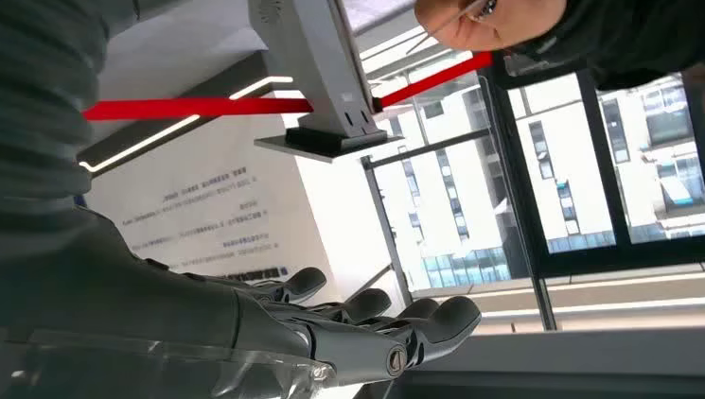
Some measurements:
(1) What's the range from the camera to point column 270, row 198?
a. 0.77 metres b. 3.34 metres c. 0.37 metres d. 1.60 metres
Solution: b.
(2) What's the range from the camera to point column 344, row 212?
a. 6.01 metres b. 3.57 metres c. 10.11 metres d. 17.01 metres
Solution: b.
(3) What's the range from the camera to point column 555, row 177?
a. 5.59 metres b. 3.25 metres
Solution: b.
